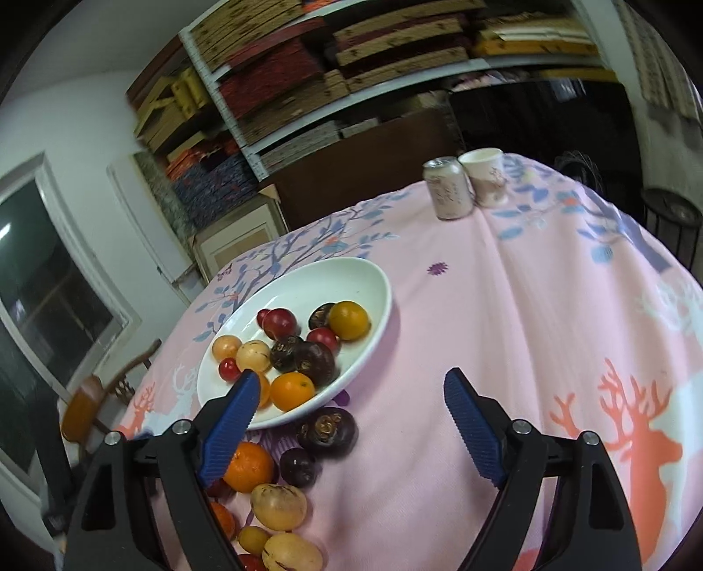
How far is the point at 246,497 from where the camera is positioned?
0.581 ft

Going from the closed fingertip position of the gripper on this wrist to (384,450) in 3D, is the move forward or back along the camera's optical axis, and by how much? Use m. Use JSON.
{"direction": "forward", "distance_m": 0.046}

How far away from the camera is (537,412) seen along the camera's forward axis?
13.6 cm

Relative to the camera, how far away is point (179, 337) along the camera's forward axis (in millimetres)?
476

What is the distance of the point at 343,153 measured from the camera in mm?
1036

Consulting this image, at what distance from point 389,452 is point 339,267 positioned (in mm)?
246

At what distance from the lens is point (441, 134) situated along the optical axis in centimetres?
91.6

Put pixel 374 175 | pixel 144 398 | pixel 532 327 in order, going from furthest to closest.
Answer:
1. pixel 374 175
2. pixel 144 398
3. pixel 532 327

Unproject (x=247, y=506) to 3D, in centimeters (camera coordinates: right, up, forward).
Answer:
(-9.2, -17.8, 17.0)

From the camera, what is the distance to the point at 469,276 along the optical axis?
0.28m

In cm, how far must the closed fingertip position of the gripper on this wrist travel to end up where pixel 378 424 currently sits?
9.1

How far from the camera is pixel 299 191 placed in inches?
45.31

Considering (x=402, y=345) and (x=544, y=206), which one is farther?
(x=544, y=206)

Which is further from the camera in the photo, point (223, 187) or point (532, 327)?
point (223, 187)

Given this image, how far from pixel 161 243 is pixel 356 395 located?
1.54m

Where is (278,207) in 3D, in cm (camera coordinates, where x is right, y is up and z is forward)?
(-34.9, 43.1, 117.8)

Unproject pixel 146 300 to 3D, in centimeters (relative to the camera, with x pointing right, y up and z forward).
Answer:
(-108.9, 0.0, 111.8)

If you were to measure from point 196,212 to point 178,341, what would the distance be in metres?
1.27

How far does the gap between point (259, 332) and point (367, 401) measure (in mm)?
204

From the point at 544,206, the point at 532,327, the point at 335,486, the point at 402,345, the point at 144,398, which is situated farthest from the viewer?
the point at 144,398

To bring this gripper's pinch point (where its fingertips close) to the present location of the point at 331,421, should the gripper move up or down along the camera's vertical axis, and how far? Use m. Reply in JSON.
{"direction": "down", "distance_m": 0.056}

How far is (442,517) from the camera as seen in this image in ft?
0.39

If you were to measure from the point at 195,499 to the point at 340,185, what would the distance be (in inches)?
47.23

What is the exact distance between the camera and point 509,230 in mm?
305

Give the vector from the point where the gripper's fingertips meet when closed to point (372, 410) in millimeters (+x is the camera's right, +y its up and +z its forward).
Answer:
(14, -53, 78)

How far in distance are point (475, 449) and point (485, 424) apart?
0.01 metres

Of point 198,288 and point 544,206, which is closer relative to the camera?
point 544,206
